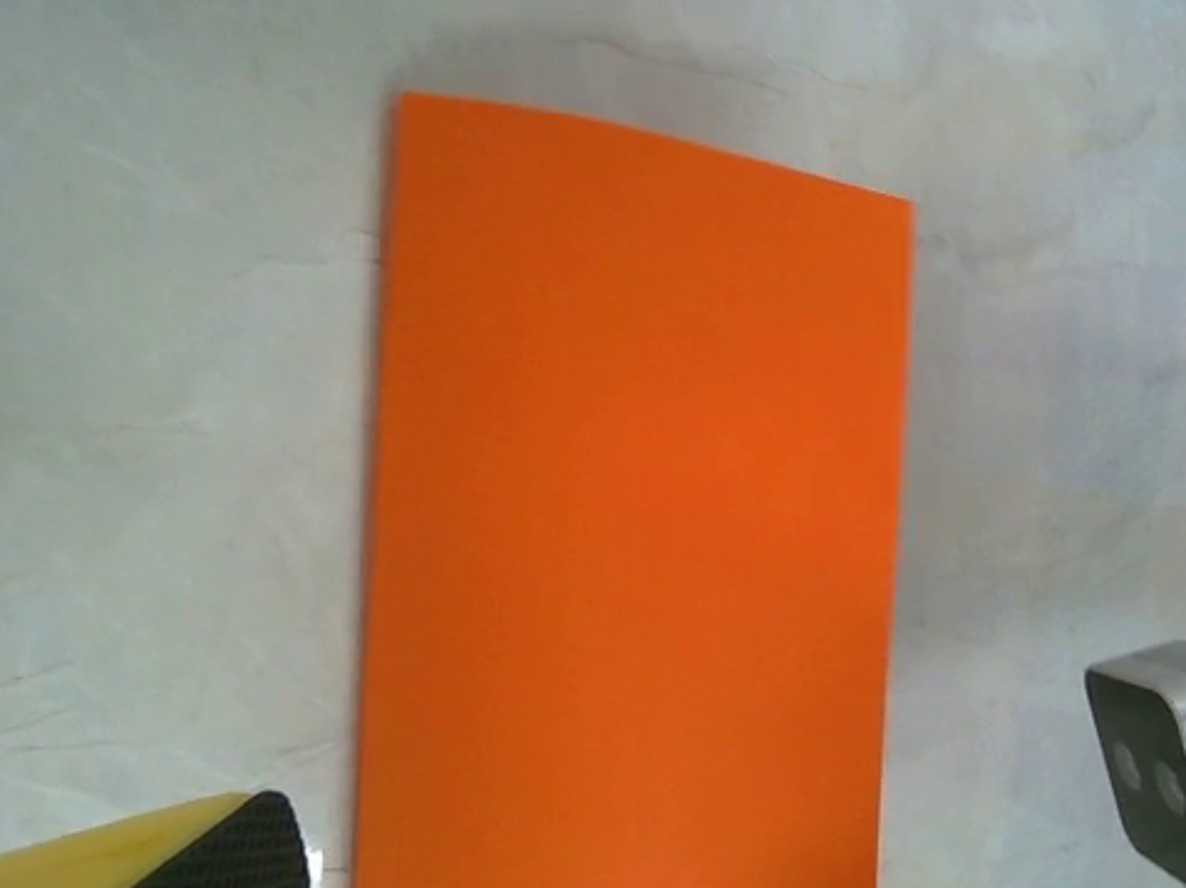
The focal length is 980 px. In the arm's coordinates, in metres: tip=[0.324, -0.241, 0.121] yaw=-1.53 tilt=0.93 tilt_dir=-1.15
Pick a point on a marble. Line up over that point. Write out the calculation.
Marble: pixel (1050, 60)
Where the gripper would land: (254, 638)
Gap right in the image: about 0.285 m
Gap up in the image: about 0.141 m
Image right, in the arm's axes = (cos(yaw), sin(yaw)) = (cos(-1.53), sin(-1.53)) = (0.041, -0.999)
Image up, in the arm's axes = (-sin(yaw), cos(yaw)) = (0.999, 0.041)
Move = gap right * image right + gap up * image up = 0.285 * (0.041, -0.999) + 0.141 * (0.999, 0.041) = (0.153, -0.279) m
New position = tip + move = (0.324, -0.241) + (0.153, -0.279) = (0.477, -0.520) m
Distance to move = sqrt(0.153^2 + (-0.279)^2) = 0.318 m
Lined up before moving (within 0.02 m)? 0.318 >= 0.02, so no
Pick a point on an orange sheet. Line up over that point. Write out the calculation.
Orange sheet: pixel (643, 333)
Where the gripper would land: (254, 638)
Gap right in the image: about 0.059 m
Gap up in the image: about 0.048 m
Image right, in the arm's axes = (cos(yaw), sin(yaw)) = (cos(-1.53), sin(-1.53)) = (0.041, -0.999)
Image up, in the arm's axes = (-sin(yaw), cos(yaw)) = (0.999, 0.041)
Move = gap right * image right + gap up * image up = 0.059 * (0.041, -0.999) + 0.048 * (0.999, 0.041) = (0.050, -0.057) m
New position = tip + move = (0.324, -0.241) + (0.050, -0.057) = (0.374, -0.298) m
Distance to move = sqrt(0.050^2 + (-0.057)^2) = 0.076 m
Lined up before moving (within 0.02 m)? 0.076 >= 0.02, so no
